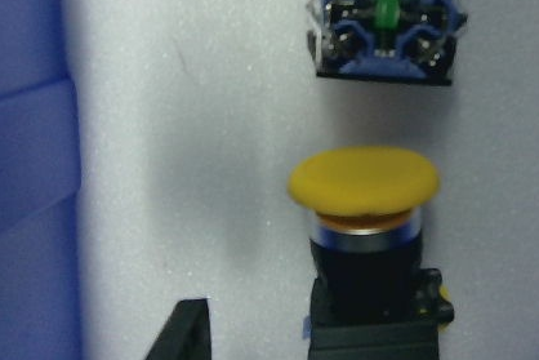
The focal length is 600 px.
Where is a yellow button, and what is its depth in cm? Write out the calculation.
Pixel: (361, 181)
Opposite edges: (288, 184), (437, 177)
Size in the image = sqrt((437 - 288)^2 + (184 - 177)^2) = 149 px
Real size: about 3.9 cm
Distance = focal length * real size / size in the image = 600 * 3.9 / 149 = 15.7 cm
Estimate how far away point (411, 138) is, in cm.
17.2
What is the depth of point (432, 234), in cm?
17.7
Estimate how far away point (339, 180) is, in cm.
15.2
